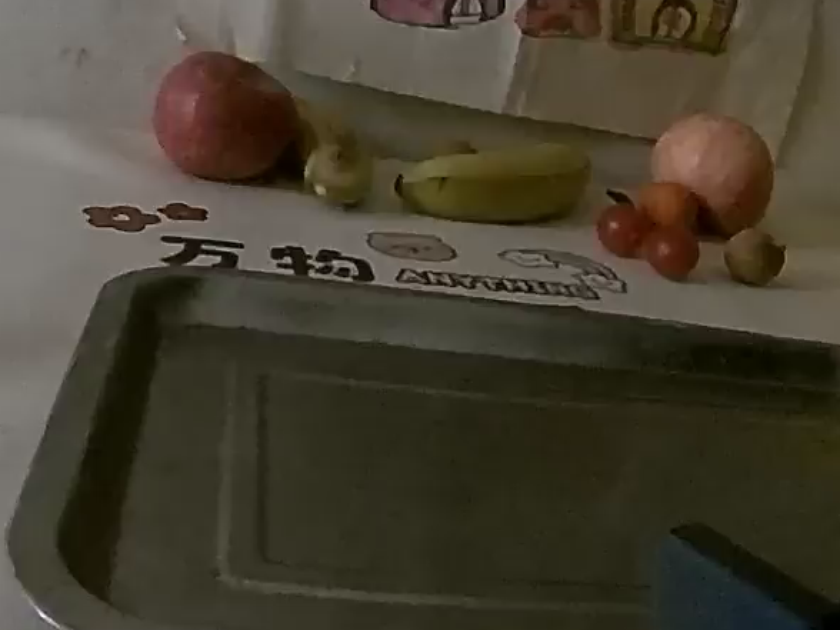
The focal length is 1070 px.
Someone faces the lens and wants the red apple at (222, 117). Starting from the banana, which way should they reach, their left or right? Right
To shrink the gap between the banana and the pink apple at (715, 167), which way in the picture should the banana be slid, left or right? Right
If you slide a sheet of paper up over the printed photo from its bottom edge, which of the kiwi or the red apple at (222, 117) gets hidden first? The kiwi
